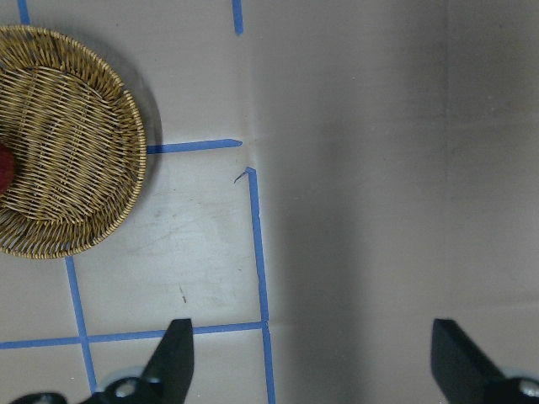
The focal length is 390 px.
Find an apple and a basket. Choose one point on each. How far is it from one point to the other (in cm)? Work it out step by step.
Apple: pixel (6, 156), depth ≈ 42.1 cm
Basket: pixel (72, 128), depth ≈ 44.4 cm
Gap across the image ≈ 6.9 cm
Depth gap = 44.4 − 42.1 = 2.3 cm
Distance = √(gap across the image² + depth gap²) = √(6.9² + 2.3²) = 7.3 cm
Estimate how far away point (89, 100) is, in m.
0.44
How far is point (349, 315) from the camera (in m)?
0.50
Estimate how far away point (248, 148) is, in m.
0.46
